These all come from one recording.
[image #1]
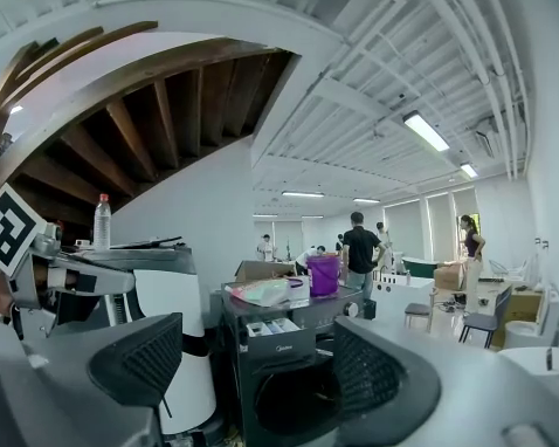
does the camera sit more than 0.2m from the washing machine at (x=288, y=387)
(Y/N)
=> Y
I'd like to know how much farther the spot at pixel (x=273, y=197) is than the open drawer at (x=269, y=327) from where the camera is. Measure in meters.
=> 4.186m
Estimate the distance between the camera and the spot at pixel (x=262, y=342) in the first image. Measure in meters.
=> 0.411m
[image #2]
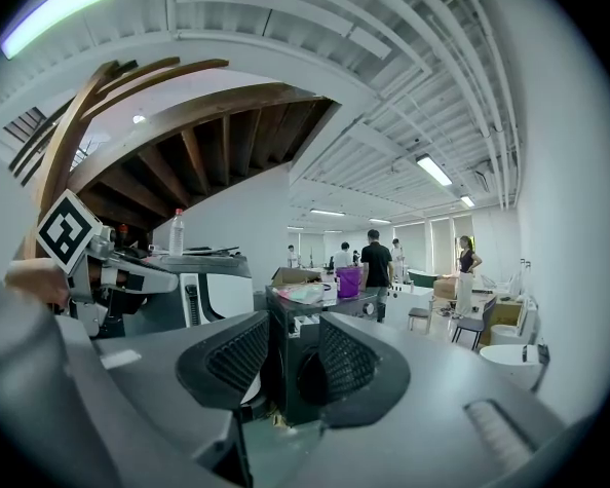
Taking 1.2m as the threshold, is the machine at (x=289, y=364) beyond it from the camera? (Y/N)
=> N
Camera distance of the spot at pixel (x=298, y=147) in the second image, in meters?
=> 1.924m
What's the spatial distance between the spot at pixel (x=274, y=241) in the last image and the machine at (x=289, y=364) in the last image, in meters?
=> 1.618m
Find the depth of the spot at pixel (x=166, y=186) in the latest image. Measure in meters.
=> 0.980m
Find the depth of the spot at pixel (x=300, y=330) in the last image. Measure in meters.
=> 0.538m
